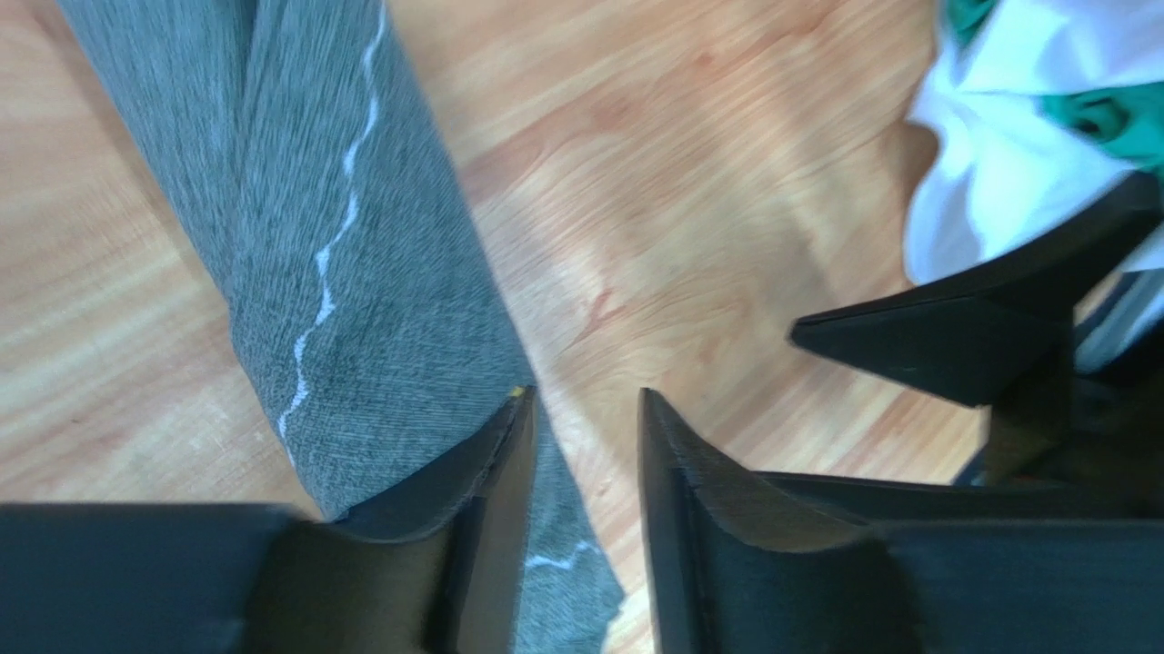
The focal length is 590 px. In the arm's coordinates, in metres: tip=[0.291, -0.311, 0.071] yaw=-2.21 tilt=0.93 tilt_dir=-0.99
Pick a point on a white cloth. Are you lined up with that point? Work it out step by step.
White cloth: at (1020, 171)
Where the gripper would land if lowered straight down: (540, 392)
Gap right in the image ≈ 0.238 m
Gap up in the image ≈ 0.096 m
Image right, in the arm's axes = (cos(yaw), sin(yaw)) = (cos(-2.21), sin(-2.21)) = (-0.597, -0.803)
Image up, in the arm's axes = (-sin(yaw), cos(yaw)) = (0.803, -0.597)
Move = gap right × image right + gap up × image up = 0.238 × (-0.597, -0.803) + 0.096 × (0.803, -0.597) = (-0.065, -0.248) m
Target = tip + move = (0.291, -0.311) + (-0.065, -0.248) = (0.226, -0.559) m
Length of the move = √((-0.065)² + (-0.248)²) = 0.256 m
Lined up (within 0.02 m)? 0.256 ≥ 0.02, so no
